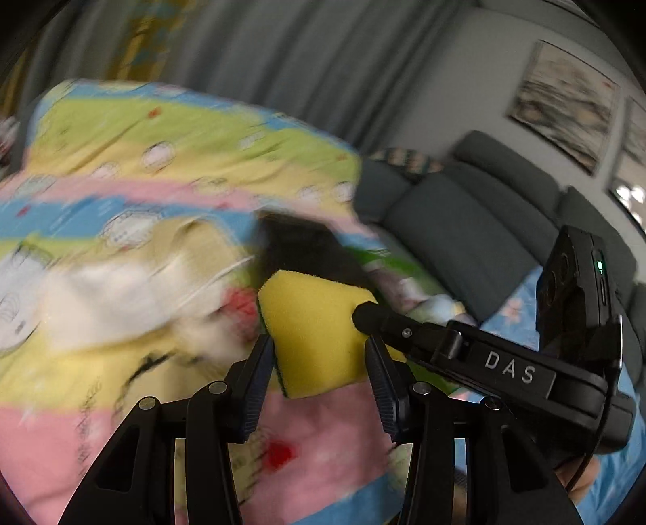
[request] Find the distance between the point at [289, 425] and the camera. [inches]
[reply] 7.9 in
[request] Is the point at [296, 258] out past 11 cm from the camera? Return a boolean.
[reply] True
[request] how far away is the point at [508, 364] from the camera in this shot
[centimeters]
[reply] 6.3 cm
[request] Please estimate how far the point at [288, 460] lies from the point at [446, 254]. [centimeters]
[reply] 78.4 cm
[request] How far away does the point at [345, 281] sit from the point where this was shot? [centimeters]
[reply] 26.4 cm
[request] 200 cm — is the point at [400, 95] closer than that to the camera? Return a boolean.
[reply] True
